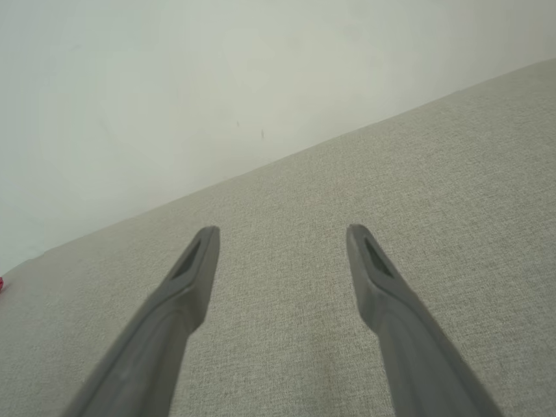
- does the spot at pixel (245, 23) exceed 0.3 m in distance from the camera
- yes
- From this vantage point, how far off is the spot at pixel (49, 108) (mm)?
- 617 mm
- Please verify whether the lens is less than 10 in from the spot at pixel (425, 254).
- yes
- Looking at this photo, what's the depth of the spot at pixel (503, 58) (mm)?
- 506 mm
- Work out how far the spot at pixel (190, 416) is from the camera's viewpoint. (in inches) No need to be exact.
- 7 in
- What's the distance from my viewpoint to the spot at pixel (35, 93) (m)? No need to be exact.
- 0.60 m
